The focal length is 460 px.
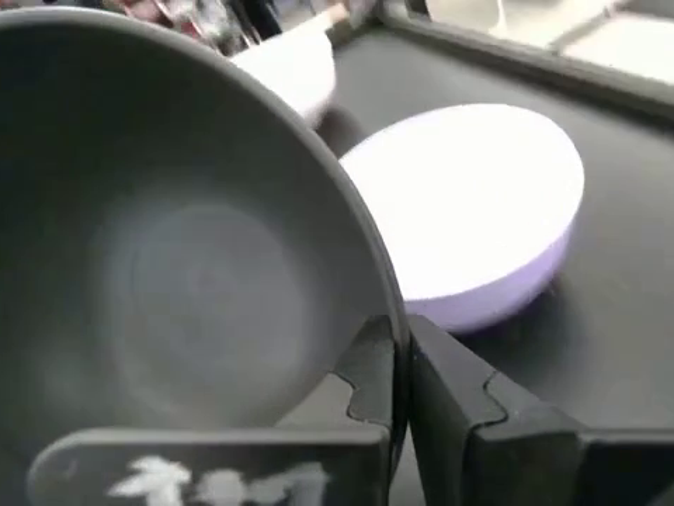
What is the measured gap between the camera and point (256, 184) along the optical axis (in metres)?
0.130

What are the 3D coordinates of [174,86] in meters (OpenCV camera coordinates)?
(-0.039, -0.041, 0.112)

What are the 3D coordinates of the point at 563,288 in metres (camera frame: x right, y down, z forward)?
(0.124, 0.020, 0.243)

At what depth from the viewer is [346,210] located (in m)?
0.108

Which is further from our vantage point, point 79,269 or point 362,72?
point 362,72

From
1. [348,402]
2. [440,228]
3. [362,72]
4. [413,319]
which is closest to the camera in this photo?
[348,402]

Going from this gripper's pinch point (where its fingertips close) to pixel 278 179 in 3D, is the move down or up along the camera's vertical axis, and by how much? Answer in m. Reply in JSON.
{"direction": "up", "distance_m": 0.039}

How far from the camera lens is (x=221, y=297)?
0.475 ft

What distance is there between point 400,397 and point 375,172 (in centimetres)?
22.4

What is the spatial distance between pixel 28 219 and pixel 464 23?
107.51 inches

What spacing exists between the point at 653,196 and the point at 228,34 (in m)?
2.038

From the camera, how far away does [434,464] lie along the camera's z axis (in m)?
0.074

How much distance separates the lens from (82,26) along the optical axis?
97 millimetres

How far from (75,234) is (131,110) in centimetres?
4.8

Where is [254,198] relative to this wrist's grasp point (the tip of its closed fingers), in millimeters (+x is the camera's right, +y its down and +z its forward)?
(-38, -35, 25)

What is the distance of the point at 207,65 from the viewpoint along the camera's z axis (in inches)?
3.75

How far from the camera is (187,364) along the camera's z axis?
0.150 metres

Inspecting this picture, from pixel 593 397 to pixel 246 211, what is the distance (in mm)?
175

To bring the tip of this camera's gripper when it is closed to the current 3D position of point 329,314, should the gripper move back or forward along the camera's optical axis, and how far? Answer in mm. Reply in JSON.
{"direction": "forward", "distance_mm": 23}

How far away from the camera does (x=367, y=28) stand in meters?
0.662

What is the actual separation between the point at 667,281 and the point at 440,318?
0.397 ft

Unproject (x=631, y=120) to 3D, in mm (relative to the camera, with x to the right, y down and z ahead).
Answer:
(210, -95, 315)

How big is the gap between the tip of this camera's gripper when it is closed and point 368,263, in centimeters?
1.8

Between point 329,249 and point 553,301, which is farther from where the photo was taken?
point 553,301

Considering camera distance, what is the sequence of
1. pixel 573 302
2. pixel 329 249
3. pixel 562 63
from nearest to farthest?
pixel 329 249
pixel 573 302
pixel 562 63

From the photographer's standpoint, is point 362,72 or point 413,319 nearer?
point 413,319

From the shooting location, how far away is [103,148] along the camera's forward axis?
13.0 centimetres
